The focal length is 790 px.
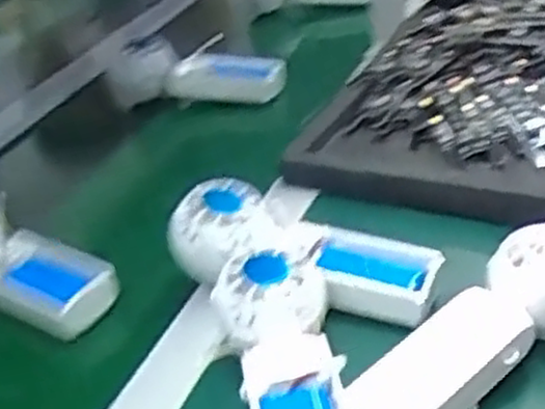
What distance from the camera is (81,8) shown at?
1.25 metres

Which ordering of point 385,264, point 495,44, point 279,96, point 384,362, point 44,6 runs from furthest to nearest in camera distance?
point 44,6
point 279,96
point 495,44
point 385,264
point 384,362

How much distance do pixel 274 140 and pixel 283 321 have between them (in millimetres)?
366

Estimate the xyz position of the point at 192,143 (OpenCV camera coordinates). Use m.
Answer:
(-0.076, -0.057, 0.765)

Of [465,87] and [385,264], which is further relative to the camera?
[465,87]

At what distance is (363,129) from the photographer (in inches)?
25.73

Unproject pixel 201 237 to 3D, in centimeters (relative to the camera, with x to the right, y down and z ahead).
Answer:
(-4.4, 2.1, 49.2)

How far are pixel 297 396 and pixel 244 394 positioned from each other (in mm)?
29

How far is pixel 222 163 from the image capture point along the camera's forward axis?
0.77 metres

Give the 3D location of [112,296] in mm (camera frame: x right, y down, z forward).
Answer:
(-105, 61, 525)

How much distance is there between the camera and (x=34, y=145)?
80.9 centimetres

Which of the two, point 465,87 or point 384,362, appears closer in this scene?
point 384,362

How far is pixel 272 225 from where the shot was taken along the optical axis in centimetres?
50.3

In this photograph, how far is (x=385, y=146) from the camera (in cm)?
63.5

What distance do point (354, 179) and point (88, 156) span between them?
1.188 ft

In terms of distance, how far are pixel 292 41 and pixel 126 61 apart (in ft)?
0.81

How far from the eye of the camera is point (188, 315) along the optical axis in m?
0.49

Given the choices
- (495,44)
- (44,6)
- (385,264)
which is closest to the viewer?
(385,264)

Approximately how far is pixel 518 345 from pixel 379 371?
76mm

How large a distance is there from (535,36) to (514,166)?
0.469ft

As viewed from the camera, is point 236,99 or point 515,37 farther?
point 236,99

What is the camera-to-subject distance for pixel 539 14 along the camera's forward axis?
701mm

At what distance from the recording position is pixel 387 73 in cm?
69.8
